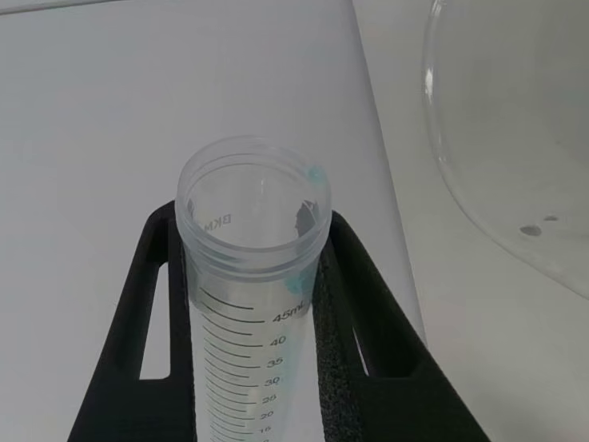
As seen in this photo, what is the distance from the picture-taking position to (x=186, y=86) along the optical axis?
0.364m

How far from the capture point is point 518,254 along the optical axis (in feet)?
1.045

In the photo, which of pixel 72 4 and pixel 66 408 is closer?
pixel 66 408

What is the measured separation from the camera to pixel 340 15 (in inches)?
16.07

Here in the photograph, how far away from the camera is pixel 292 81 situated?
1.280ft

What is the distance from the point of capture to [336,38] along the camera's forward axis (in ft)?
1.331

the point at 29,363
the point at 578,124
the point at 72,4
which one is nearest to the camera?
the point at 578,124

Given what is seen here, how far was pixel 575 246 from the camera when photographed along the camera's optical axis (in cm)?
27.8

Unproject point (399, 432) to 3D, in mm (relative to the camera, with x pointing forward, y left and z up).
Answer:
(72, -14, -29)

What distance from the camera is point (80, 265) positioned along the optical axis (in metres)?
0.330

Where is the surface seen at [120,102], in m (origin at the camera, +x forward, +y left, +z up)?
(0.349, 0.122, 0.083)

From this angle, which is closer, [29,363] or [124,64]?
[29,363]

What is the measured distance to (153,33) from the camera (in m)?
0.361

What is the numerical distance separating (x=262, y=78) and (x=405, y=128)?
0.114m

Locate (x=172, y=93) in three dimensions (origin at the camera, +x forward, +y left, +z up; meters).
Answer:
(0.360, 0.087, 0.091)

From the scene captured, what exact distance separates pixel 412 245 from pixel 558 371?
13.8 cm

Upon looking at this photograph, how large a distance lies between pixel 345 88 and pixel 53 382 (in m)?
0.298

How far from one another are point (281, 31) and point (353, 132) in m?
0.092

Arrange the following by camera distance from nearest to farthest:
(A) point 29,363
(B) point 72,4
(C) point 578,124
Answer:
(C) point 578,124
(A) point 29,363
(B) point 72,4

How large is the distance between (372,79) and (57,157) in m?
0.244

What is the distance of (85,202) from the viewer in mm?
335

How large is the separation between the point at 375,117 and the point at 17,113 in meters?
0.261
